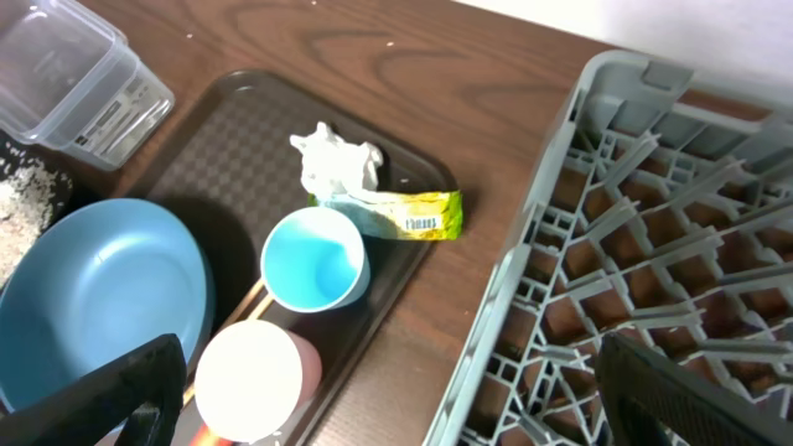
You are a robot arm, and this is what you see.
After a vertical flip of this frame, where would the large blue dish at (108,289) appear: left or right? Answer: left
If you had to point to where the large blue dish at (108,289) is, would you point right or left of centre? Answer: left
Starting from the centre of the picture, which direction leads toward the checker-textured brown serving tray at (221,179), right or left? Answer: left
